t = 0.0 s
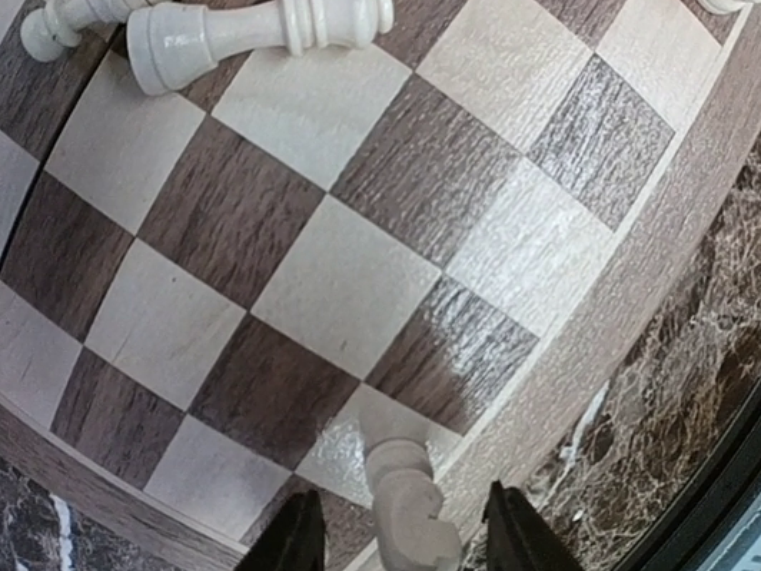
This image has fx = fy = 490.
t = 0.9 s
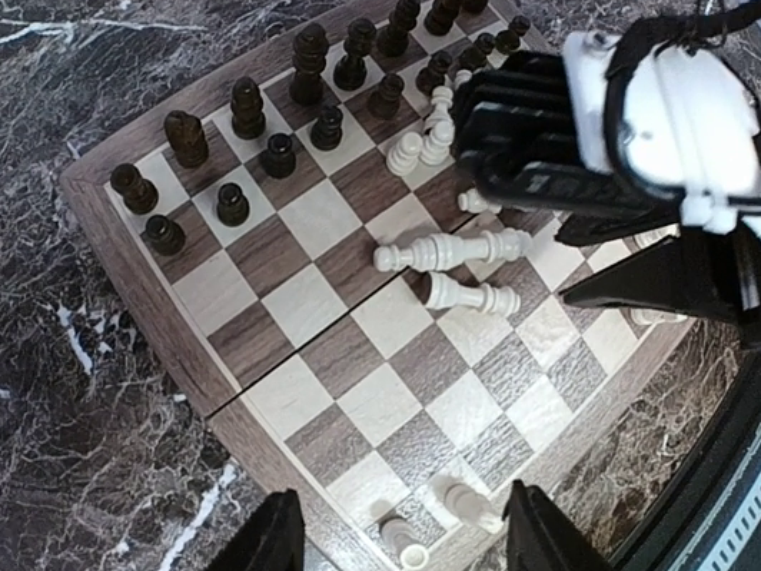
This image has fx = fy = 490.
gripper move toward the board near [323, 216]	4cm to the left, 1cm up, 16cm forward.
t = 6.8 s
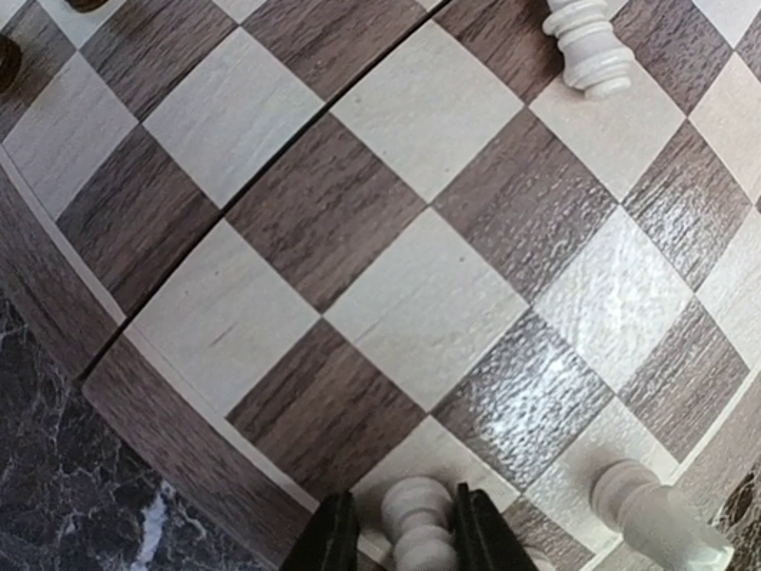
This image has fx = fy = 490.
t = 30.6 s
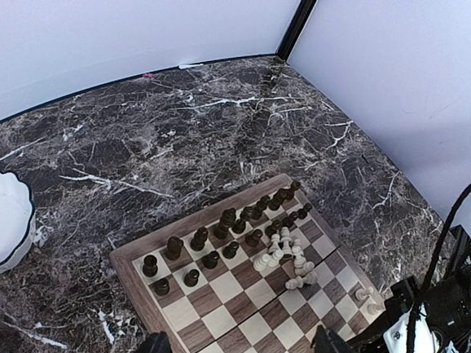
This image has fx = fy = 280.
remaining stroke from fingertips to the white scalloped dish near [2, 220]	17cm.
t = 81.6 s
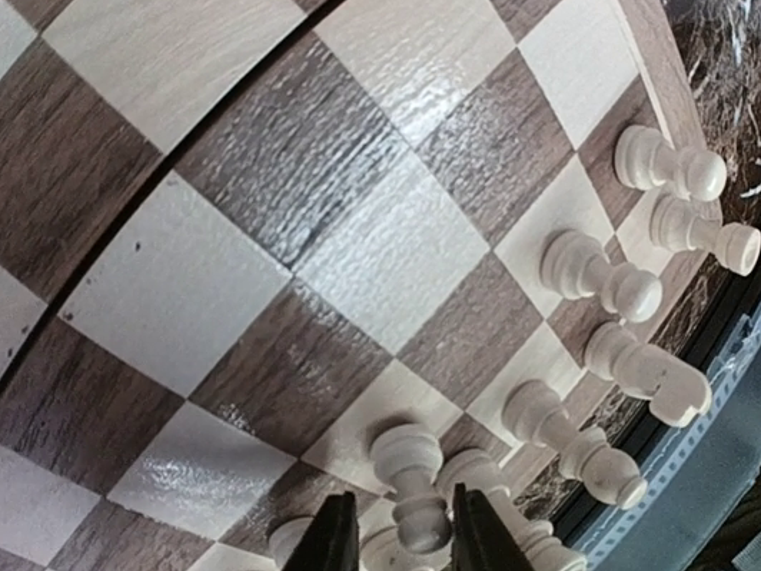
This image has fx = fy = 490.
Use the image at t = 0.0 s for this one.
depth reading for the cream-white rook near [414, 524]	9cm.
